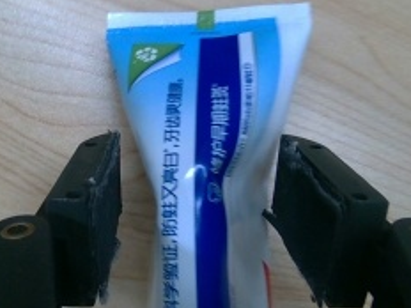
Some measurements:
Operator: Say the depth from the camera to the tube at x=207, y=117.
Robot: approx. 8.9 cm
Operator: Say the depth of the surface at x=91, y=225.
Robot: approx. 7.1 cm
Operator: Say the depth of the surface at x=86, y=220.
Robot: approx. 7.0 cm
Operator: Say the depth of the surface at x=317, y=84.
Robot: approx. 13.7 cm
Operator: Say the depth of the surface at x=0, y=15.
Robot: approx. 11.8 cm
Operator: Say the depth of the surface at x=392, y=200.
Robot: approx. 13.5 cm
